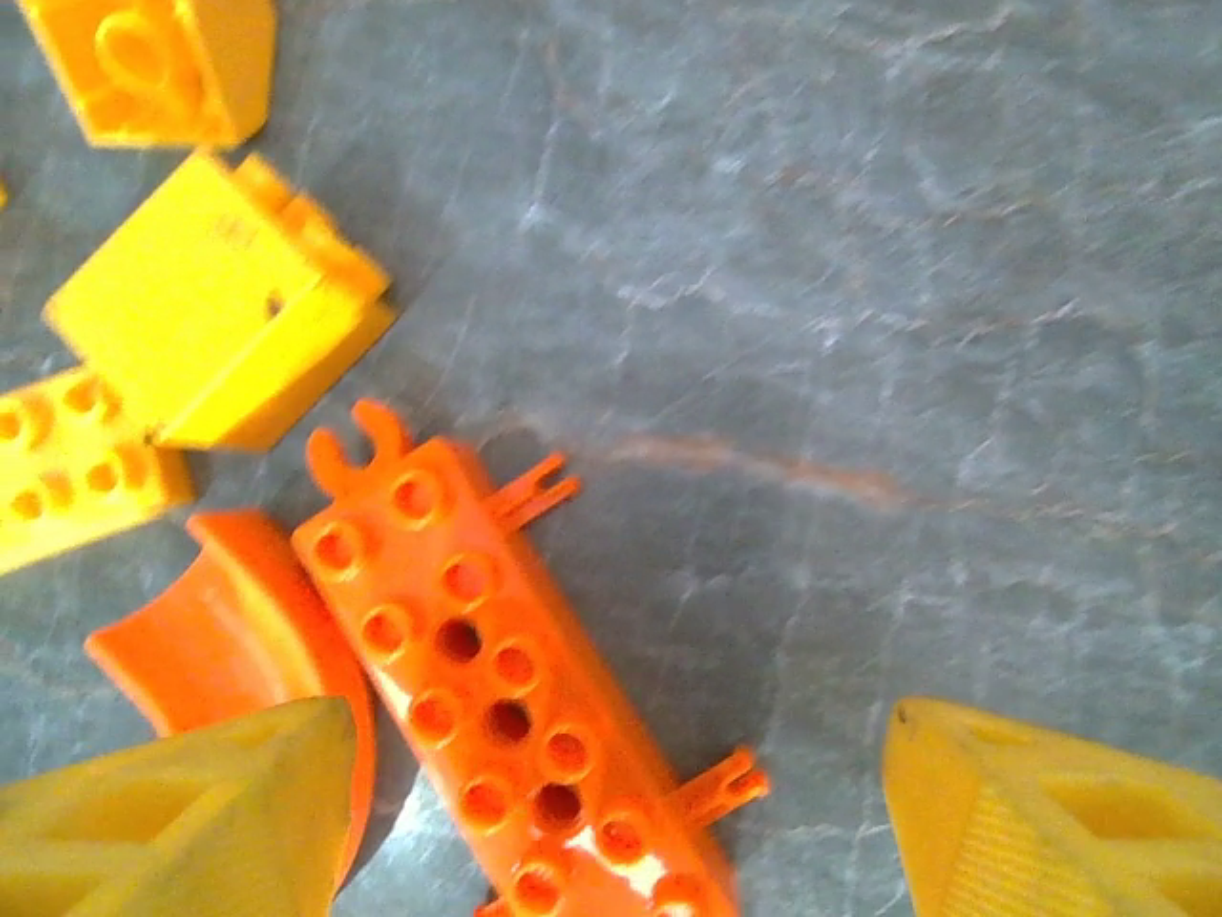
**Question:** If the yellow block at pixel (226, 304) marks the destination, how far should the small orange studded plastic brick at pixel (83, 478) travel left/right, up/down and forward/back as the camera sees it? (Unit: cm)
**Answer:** 3.8 cm right / 2.9 cm up / 2.0 cm back

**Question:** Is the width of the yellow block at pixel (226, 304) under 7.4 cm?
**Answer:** yes

